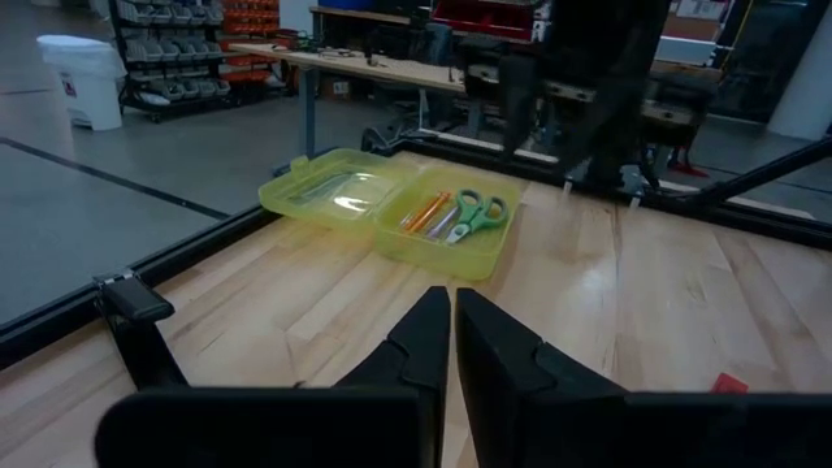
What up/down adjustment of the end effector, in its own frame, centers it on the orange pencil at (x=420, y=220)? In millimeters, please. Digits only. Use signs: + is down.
103
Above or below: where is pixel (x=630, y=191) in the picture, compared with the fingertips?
above
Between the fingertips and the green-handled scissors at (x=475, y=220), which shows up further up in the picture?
the green-handled scissors at (x=475, y=220)
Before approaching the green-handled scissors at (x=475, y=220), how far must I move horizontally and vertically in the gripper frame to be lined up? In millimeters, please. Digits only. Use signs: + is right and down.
[59, 105]
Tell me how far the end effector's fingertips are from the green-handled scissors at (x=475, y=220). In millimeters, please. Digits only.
428
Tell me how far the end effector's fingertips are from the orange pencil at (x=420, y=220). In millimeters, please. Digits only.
418
